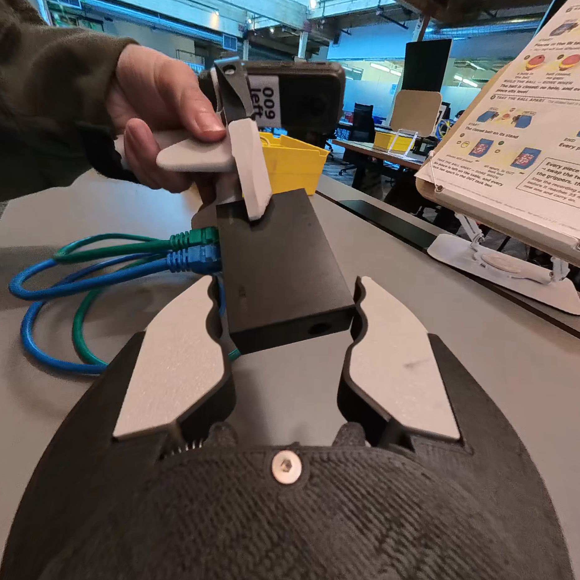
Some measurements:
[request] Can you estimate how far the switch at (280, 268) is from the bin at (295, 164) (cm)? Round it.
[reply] 51
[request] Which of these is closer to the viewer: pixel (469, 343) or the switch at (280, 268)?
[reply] switch at (280, 268)
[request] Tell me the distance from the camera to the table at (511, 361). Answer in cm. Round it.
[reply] 27
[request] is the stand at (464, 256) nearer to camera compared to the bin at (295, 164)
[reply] yes
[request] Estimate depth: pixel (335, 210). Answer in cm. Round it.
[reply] 58
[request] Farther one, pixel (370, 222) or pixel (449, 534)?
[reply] pixel (370, 222)
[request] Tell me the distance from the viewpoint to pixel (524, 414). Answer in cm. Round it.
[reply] 21
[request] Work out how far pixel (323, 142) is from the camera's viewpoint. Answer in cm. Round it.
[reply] 404
